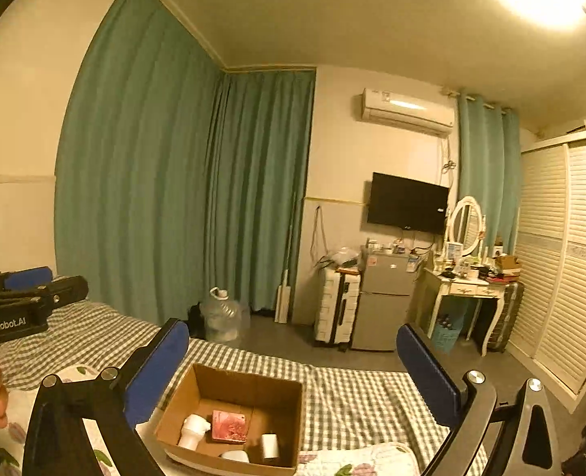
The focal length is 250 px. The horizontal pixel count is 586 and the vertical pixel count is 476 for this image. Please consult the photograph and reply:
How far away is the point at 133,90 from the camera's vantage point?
1031 millimetres

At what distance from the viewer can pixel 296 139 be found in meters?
2.101

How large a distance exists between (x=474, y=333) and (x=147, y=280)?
9.273 feet

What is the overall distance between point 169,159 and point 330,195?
131.8cm

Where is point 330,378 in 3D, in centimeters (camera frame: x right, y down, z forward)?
(9.3, 34.7, 54.6)

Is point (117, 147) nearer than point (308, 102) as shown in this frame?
Yes

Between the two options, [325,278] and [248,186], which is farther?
[248,186]

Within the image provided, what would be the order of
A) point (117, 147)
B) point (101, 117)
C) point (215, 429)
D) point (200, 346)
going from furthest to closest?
point (117, 147) → point (101, 117) → point (200, 346) → point (215, 429)

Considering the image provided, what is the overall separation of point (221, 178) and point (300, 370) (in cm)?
197.9

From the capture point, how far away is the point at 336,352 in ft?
5.765

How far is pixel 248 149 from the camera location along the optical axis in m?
2.175

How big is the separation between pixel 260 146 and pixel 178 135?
2.580 feet

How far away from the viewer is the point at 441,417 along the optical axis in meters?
0.058

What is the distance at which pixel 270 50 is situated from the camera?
176.7 centimetres

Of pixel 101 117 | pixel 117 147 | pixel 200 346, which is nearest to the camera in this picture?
pixel 200 346

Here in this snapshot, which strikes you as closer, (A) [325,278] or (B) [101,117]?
(B) [101,117]

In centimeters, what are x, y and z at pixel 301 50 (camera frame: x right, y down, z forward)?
(7.1, -164.3, 173.7)

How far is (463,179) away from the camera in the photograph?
5.985 feet

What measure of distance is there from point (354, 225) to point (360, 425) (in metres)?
1.789

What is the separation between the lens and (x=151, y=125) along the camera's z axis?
4.198 ft

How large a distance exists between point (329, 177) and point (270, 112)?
833mm

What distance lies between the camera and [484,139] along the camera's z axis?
1.702 meters

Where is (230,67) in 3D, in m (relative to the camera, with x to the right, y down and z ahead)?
(-0.629, -1.742, 2.060)
